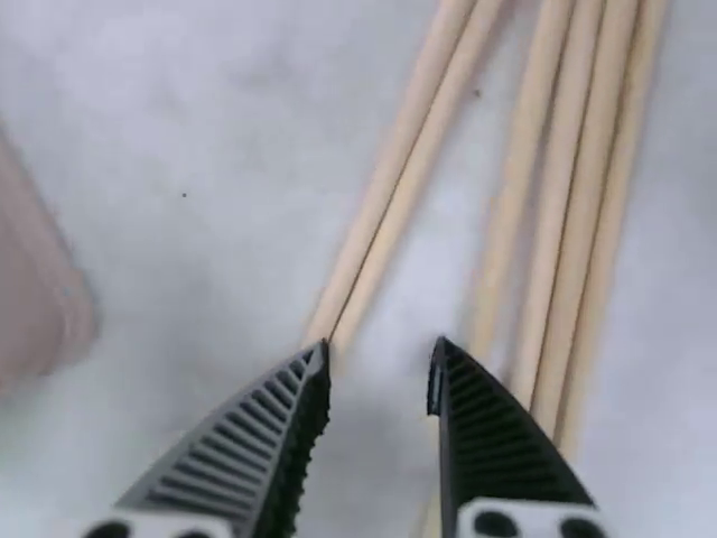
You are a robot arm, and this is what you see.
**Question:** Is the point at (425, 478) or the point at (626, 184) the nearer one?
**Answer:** the point at (626, 184)

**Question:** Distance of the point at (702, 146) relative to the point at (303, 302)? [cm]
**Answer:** 9 cm

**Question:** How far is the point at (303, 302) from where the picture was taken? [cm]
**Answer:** 13 cm

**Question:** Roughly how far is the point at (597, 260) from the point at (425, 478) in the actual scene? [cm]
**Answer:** 7 cm

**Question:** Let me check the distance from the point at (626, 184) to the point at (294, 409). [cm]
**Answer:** 8 cm

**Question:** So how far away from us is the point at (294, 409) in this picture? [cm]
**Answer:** 10 cm

